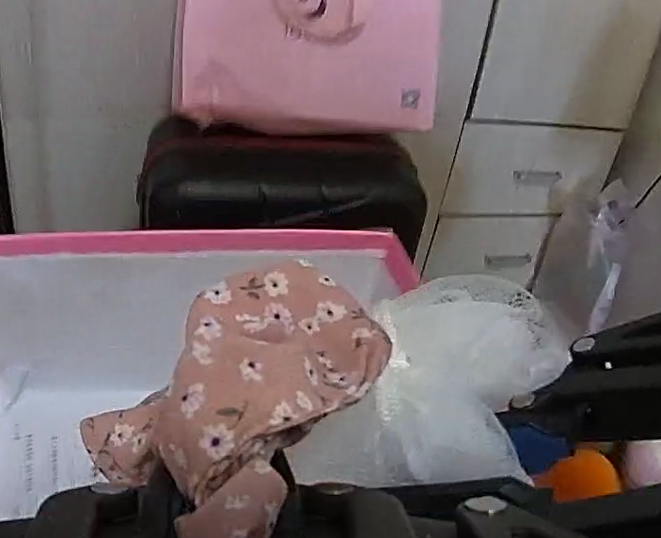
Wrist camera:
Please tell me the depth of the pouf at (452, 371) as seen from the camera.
around 0.172m
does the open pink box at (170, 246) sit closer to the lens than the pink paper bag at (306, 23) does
yes
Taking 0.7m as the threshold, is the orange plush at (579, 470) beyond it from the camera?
no
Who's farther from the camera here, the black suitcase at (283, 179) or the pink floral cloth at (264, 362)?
the black suitcase
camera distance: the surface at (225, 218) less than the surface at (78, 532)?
no
